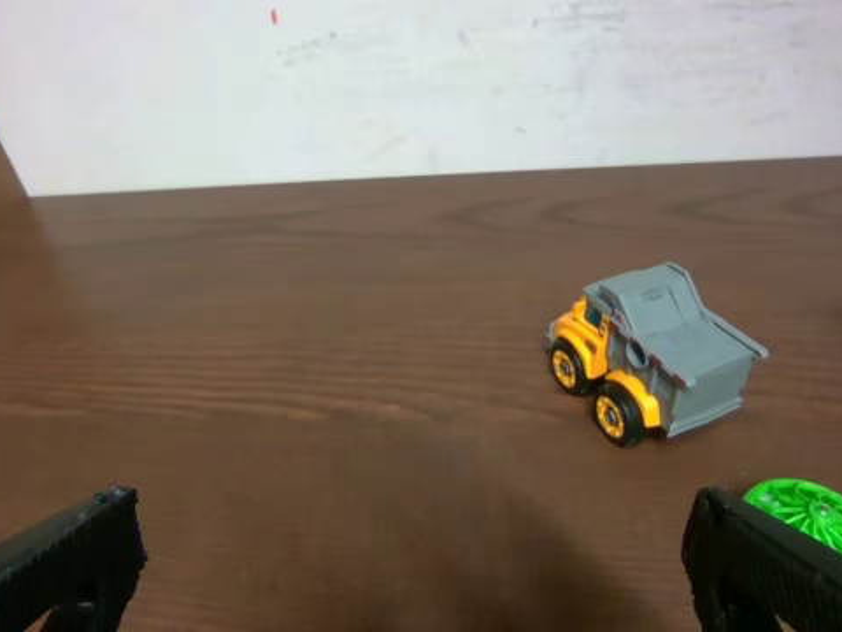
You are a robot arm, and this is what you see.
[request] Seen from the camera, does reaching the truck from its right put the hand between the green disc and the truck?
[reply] Yes.
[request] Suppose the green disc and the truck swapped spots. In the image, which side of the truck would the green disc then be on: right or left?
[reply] Left.
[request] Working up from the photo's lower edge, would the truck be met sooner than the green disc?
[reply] No.
